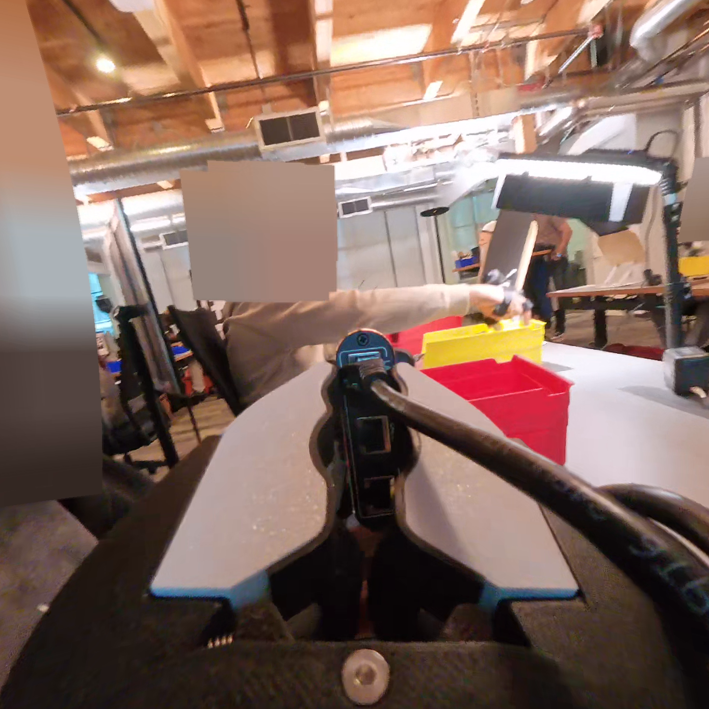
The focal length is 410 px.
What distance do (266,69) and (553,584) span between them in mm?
5612

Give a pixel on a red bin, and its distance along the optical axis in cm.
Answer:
(511, 402), 44.9 cm

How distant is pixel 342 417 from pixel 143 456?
11.263 ft

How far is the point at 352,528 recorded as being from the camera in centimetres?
21.1

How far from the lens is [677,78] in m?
5.045

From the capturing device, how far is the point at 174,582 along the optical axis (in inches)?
2.41

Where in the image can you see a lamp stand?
[670, 275]

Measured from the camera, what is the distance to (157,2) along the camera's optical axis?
3.291m

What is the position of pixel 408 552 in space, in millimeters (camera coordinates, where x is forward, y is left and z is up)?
(67, -9, -35)

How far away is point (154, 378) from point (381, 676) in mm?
833

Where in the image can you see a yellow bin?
(479, 341)

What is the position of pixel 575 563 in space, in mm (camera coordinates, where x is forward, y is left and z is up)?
(64, -37, -35)

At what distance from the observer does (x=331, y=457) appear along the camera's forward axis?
105 mm

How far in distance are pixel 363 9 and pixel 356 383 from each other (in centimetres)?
498.0

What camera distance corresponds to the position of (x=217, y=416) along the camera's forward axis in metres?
4.278

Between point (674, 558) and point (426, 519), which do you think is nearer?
point (674, 558)

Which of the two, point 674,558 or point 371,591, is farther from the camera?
point 371,591

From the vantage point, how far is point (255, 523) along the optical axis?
2.80 inches

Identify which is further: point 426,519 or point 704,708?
point 426,519

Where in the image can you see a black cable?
[538, 476]

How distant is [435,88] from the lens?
4895 mm

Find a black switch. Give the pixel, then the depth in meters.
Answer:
(371, 439), 0.125 meters
